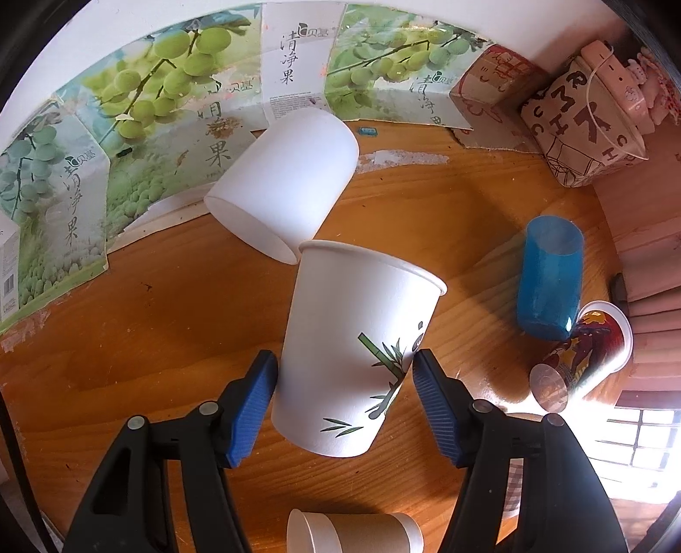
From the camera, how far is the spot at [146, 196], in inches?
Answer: I'd estimate 6.2in.
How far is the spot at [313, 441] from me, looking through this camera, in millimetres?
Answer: The depth is 92mm.
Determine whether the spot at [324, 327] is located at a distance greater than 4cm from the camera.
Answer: Yes
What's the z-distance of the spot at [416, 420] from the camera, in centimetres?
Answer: 16.9cm or so.
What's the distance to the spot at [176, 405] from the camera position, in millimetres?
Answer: Somewhere near 138mm.
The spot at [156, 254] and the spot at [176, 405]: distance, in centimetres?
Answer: Close to 10.5cm.
